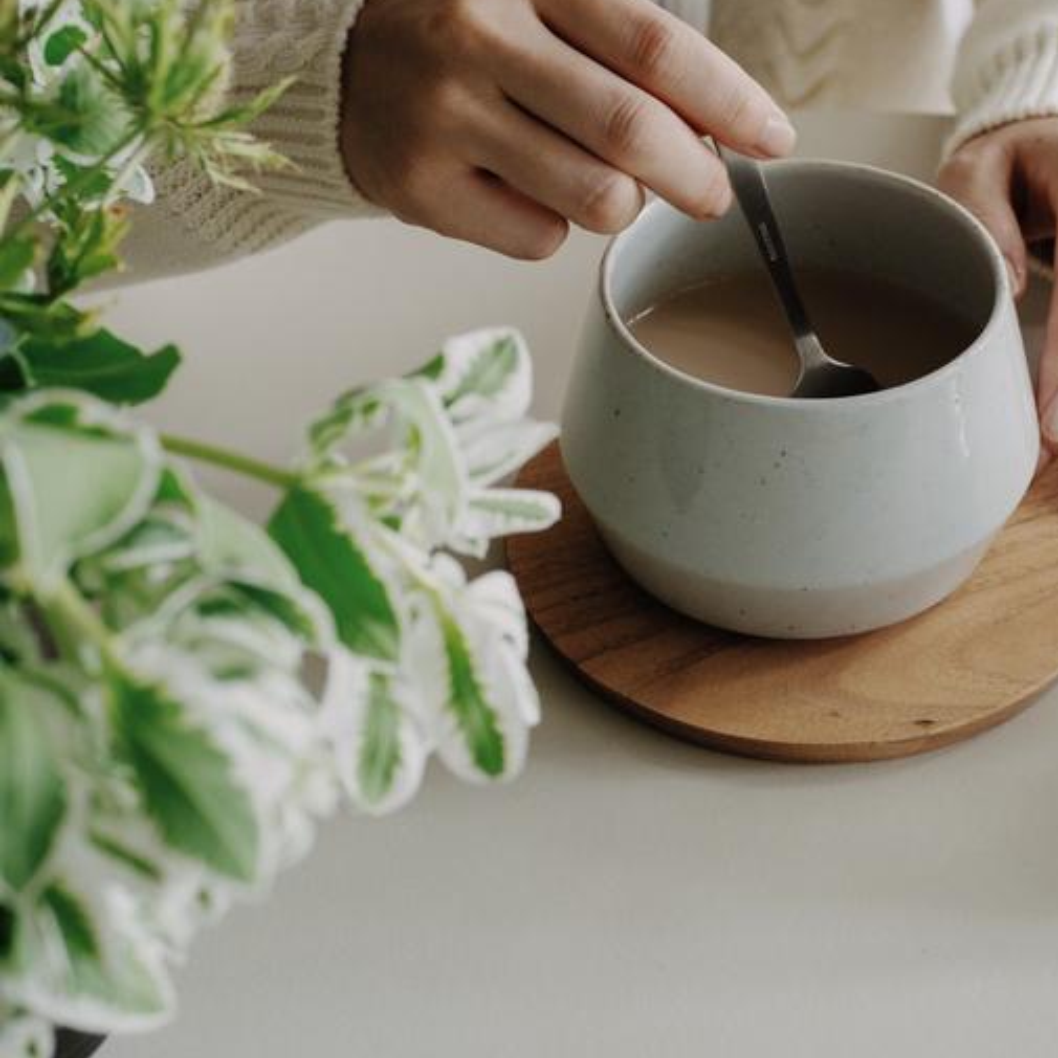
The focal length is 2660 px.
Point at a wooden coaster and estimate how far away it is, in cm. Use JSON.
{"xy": [834, 673], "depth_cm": 60.5}
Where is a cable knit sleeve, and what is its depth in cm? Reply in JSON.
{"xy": [296, 124], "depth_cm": 69.7}
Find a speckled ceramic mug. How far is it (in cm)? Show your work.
Position in the image: (788, 459)
Opposite edges: (612, 552), (1006, 283)
Span in pixels = √((1006 − 612)² + (552 − 283)²) = 477 px
Actual span ≈ 10.5 cm
Distance from the camera = focal length × actual span / span in pixels = 2660 × 10.5 / 477 = 58.6 cm
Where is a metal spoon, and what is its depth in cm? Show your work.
Position in the image: (784, 283)
Opposite edges: (717, 143), (839, 397)
Span in pixels = √((839 − 717)² + (397 − 143)²) = 282 px
Actual span ≈ 6.9 cm
Distance from the camera = focal length × actual span / span in pixels = 2660 × 6.9 / 282 = 65.1 cm
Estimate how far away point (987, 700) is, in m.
0.599
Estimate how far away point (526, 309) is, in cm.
73.9
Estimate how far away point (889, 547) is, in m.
0.581
